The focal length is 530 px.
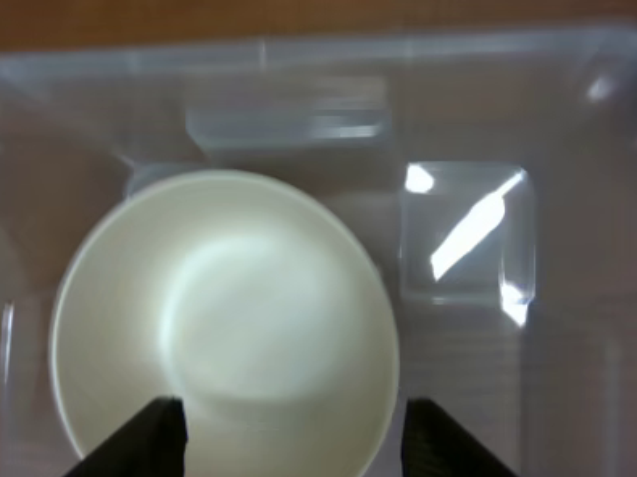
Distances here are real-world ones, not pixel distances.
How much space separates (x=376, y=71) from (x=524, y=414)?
0.664 ft

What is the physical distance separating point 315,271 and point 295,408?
7.2cm

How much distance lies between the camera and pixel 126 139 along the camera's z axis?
0.852ft

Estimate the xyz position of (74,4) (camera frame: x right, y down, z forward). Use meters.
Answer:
(-0.167, -0.161, 0.347)

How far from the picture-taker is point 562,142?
251 millimetres

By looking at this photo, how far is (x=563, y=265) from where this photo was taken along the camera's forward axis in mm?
274

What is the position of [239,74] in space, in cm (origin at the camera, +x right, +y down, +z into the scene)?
(-2.9, -5.9, 18.7)

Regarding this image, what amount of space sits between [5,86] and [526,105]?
0.206m

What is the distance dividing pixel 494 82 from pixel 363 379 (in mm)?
137

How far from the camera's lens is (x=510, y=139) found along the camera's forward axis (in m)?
0.256

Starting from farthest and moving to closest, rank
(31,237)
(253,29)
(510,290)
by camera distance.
(253,29), (510,290), (31,237)

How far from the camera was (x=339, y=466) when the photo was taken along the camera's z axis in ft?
0.728

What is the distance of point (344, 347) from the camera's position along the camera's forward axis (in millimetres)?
261

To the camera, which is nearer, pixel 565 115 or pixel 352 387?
pixel 565 115

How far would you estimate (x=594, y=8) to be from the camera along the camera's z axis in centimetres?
29.6

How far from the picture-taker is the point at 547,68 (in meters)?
0.180

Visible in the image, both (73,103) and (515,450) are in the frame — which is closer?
(73,103)

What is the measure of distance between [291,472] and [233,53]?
187 millimetres

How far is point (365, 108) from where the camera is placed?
0.218 m

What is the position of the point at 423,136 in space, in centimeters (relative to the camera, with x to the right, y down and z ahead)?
(5.0, -4.9, 25.5)

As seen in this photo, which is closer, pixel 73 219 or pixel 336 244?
pixel 336 244

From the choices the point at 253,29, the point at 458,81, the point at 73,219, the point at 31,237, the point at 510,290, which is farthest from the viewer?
the point at 253,29

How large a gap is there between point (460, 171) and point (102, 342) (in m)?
0.213
